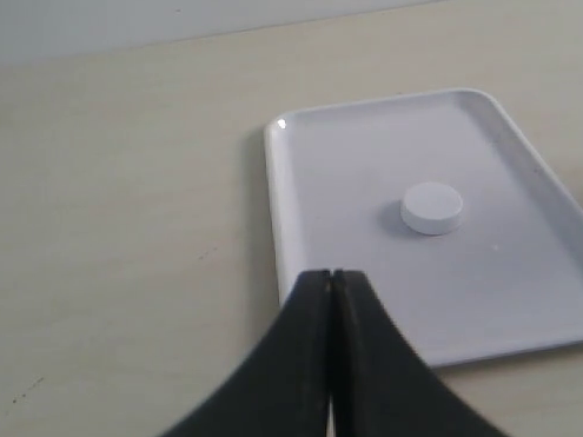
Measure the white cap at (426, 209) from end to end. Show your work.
True span: about 3.8 cm
Edges: (402, 209), (461, 209)
Apparent span = 461 - 402 = 59 px
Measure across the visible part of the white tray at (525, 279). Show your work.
True span: about 19.6 cm
Edges: (276, 250), (581, 208)
Apparent span = sqrt((581 - 276)^2 + (250 - 208)^2) = 308 px
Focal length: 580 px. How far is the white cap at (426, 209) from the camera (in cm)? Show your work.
Depth = focal length * true span / apparent span = 580 * 3.8 / 59 = 37.4 cm
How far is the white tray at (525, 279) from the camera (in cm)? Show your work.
Depth = focal length * true span / apparent span = 580 * 19.6 / 308 = 36.9 cm
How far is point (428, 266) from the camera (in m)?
0.354
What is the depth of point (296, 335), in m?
0.089
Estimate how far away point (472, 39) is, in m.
0.608
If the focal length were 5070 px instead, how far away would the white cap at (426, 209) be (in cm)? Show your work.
Depth = focal length * true span / apparent span = 5070 * 3.8 / 59 = 326.5 cm
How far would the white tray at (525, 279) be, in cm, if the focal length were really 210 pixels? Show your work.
Depth = focal length * true span / apparent span = 210 * 19.6 / 308 = 13.4 cm
